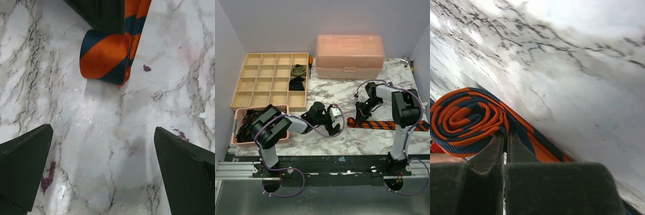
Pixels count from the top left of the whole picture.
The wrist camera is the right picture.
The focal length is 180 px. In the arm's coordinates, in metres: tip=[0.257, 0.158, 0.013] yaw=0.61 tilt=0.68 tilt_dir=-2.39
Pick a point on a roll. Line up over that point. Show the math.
Roll: at (467, 118)
Where the gripper would land: (513, 126)
Error right in the picture ~ -0.026 m
Error up in the picture ~ 0.017 m
Picture right, in the arm's axes = (cos(yaw), sin(yaw)) = (cos(0.61), sin(0.61)) = (0.820, 0.573)
Picture up, in the arm's axes = (-sin(yaw), cos(yaw)) = (-0.573, 0.820)
Move = error right * picture right + error up * picture up = -0.026 * (0.820, 0.573) + 0.017 * (-0.573, 0.820) = (-0.031, -0.001) m
Goal = tip + move = (0.257, 0.158) + (-0.031, -0.001) = (0.226, 0.157) m
Distance to move = sqrt((-0.031)**2 + (-0.001)**2) = 0.031 m
Lined up already (within 0.02 m)? 0.031 >= 0.02, so no
